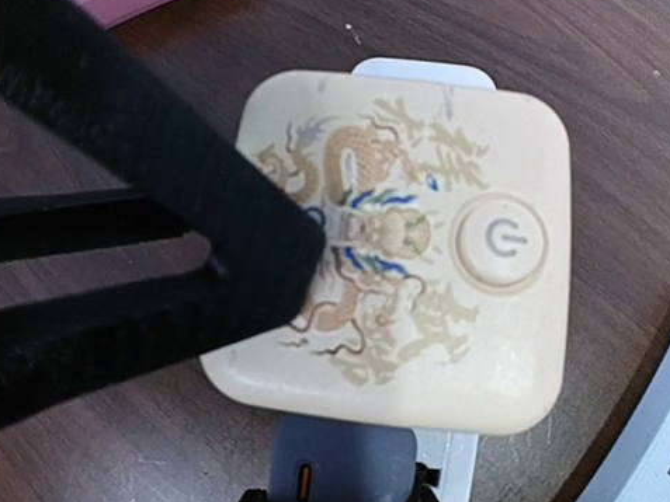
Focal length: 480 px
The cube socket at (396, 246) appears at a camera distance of 68 mm.
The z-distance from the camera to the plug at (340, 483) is 82 mm.
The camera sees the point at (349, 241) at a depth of 69 mm.
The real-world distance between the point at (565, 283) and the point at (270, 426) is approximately 114 mm.
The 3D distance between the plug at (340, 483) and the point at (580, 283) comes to 115 mm.
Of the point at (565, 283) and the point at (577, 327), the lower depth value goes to the point at (565, 283).
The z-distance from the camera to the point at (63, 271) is 174 mm.
